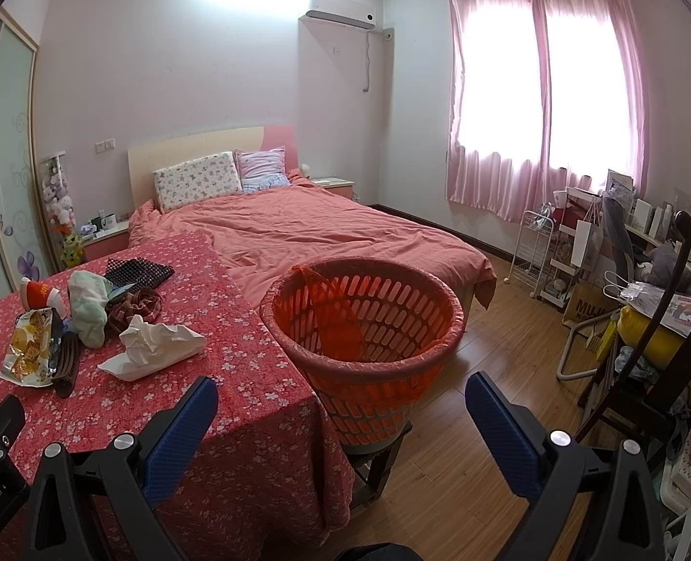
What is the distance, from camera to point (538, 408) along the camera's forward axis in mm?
926

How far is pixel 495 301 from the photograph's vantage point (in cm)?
163.8

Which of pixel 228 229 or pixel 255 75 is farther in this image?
pixel 255 75

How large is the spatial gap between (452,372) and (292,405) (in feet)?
3.557

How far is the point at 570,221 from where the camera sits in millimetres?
1359

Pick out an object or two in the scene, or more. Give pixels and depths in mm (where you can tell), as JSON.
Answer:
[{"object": "basket", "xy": [368, 326], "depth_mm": 533}, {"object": "dark wooden chair", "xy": [684, 330]}, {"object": "bed", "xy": [324, 234], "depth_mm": 1281}, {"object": "tissue", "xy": [150, 347], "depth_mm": 234}]

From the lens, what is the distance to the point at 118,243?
1.582 m

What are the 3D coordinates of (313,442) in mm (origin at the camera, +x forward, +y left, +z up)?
(255, 30, -154)

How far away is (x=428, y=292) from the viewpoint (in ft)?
1.431

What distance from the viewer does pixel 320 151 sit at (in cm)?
261.6

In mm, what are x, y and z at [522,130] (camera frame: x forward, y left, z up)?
(1698, -1281, 1107)

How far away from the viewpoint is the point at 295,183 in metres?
2.245

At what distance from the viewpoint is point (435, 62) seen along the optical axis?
2.106m

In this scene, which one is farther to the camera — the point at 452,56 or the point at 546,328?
the point at 452,56

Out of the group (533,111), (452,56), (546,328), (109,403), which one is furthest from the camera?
(452,56)

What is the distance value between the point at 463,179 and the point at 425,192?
18.91 inches

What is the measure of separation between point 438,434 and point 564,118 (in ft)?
6.789

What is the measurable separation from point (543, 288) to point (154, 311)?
2054 millimetres
